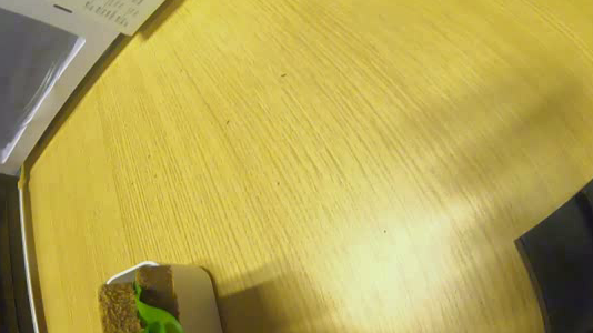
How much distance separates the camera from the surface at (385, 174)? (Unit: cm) 20.5 centimetres
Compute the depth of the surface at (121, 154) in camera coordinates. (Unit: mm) 321 millimetres
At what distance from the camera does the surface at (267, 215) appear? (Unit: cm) 23.3 centimetres
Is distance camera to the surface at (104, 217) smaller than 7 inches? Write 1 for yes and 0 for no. 0
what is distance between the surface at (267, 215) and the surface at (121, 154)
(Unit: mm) 179 millimetres
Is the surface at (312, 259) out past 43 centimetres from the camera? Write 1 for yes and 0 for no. 0
